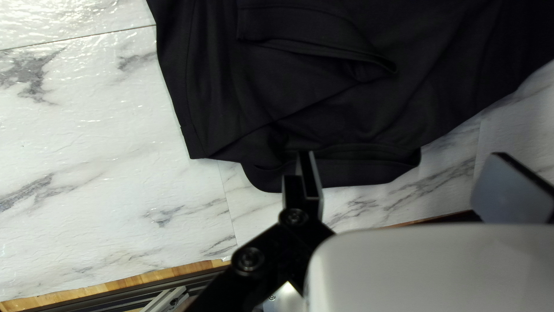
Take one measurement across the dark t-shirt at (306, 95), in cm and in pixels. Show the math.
Actual span: about 35.1 cm
Endpoints: (170, 95), (504, 95)
Span in the image = 504 - 170 = 334 px
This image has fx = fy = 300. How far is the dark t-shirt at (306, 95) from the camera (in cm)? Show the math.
Depth = focal length * actual span / span in the image = 300 * 35.1 / 334 = 31.5 cm
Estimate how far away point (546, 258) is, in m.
0.070
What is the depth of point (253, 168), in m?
0.301
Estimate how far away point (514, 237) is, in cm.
7.6
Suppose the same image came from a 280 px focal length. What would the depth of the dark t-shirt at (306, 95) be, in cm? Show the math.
Depth = focal length * actual span / span in the image = 280 * 35.1 / 334 = 29.4 cm
